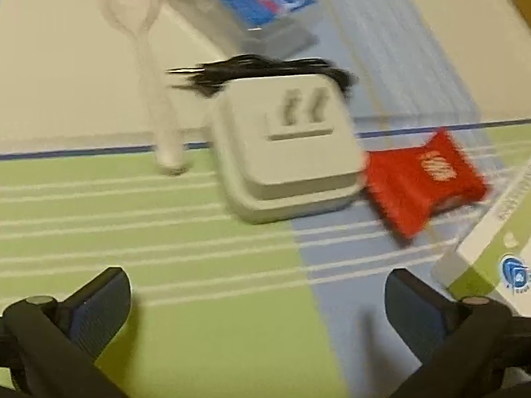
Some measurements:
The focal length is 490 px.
What is the position of the white power adapter expressed in the camera frame? Axes: x right, y down, z forward. Answer in centimetres. (1.2, 0.0, 20.2)
Output the position of the red snack packet relative to the camera: x, y, z in centimetres, axes x right, y down, z forward. (7.1, 1.2, 21.7)
